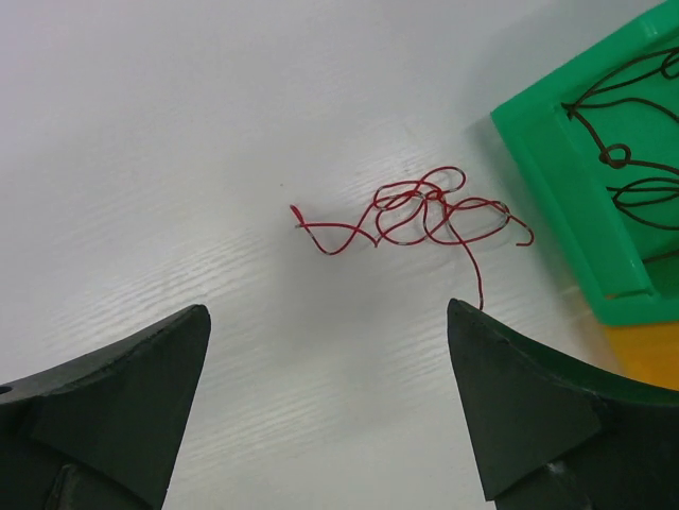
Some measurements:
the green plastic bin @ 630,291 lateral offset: right 13.9 centimetres
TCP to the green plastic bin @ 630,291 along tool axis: 2.9 centimetres
